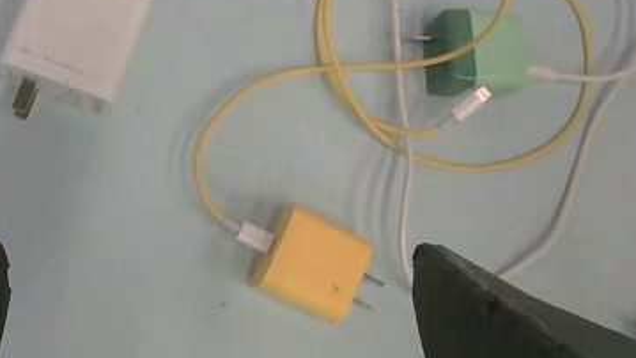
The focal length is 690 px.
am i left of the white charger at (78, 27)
No.

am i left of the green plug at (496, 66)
Yes.

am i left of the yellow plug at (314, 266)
Yes.

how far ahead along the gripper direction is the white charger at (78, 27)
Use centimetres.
16.5 cm along the approach axis.

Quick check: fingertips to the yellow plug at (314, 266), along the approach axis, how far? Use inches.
Around 3.3 in to go.

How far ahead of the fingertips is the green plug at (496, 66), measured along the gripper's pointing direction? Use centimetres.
Roughly 18.2 cm.

